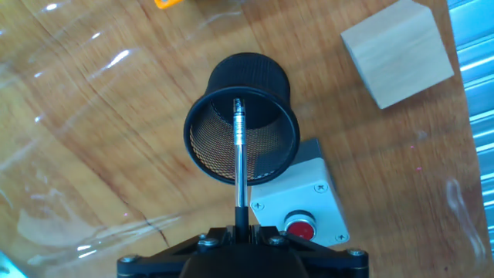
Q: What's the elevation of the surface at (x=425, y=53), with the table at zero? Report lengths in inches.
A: 2.3 in
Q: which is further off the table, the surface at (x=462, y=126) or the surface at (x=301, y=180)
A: the surface at (x=301, y=180)
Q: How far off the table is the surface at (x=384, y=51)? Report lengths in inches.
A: 2.3 in
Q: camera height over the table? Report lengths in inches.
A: 12.8 in
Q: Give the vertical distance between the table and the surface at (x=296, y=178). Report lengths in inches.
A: 2.6 in
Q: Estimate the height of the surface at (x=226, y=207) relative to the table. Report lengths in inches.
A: 0.0 in
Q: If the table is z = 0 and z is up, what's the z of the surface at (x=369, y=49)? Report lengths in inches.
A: 2.3 in
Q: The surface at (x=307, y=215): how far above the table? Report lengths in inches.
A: 3.4 in
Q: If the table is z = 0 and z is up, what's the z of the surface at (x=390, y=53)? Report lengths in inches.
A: 2.3 in
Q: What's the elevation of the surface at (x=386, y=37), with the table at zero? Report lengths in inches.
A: 2.3 in
